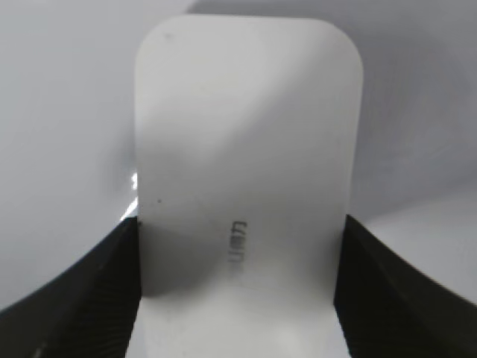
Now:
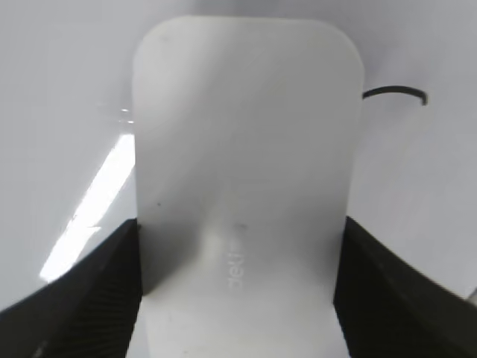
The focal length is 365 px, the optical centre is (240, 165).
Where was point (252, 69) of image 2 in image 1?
out of view
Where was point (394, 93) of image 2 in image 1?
out of view
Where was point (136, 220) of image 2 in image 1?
on the gripper
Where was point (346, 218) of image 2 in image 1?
on the gripper
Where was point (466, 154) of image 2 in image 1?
out of view
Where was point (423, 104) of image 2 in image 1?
out of view
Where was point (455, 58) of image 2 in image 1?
out of view
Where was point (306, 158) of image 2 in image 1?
out of view
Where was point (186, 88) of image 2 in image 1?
out of view
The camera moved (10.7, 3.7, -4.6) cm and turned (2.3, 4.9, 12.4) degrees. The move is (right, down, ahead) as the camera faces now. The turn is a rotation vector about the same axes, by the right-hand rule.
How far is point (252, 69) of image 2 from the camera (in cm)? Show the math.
Match in image 1: out of view, so can't triangulate
Depth ≈ 10.1 cm
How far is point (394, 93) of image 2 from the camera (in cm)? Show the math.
Match in image 1: out of view, so can't triangulate
Depth ≈ 20.1 cm
